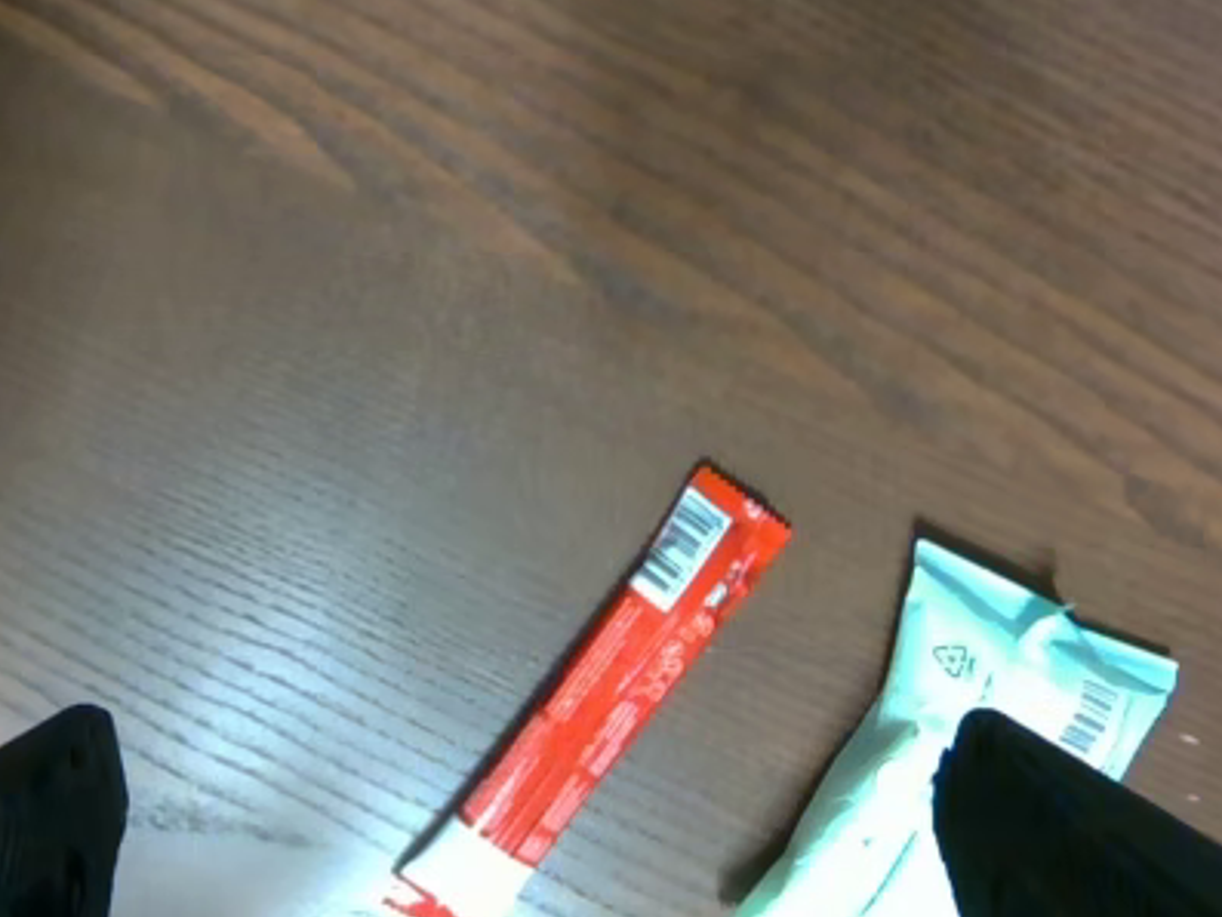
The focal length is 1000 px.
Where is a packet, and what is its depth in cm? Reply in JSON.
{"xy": [854, 906], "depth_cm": 27.1}
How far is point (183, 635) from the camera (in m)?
0.294
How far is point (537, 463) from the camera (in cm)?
29.1
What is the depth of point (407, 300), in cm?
28.9
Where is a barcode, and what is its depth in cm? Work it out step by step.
Position in the image: (694, 524)
Endpoints: (647, 594), (710, 504)
Apparent span = √((710 − 647)² + (594 − 504)²) = 110 px
True span ≈ 3.1 cm
Distance = focal length × true span / apparent span = 1000 × 3.1 / 110 = 28.2 cm
